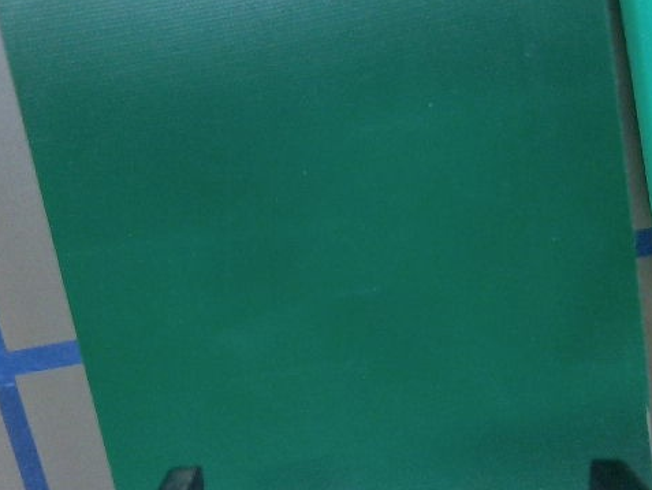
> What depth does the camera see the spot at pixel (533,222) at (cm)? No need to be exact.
16
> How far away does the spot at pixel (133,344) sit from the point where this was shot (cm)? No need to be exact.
17
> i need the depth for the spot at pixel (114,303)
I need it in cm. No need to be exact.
17
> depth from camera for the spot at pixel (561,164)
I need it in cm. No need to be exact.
16
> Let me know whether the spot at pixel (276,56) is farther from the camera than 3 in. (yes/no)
yes
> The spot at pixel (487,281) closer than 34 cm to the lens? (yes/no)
yes
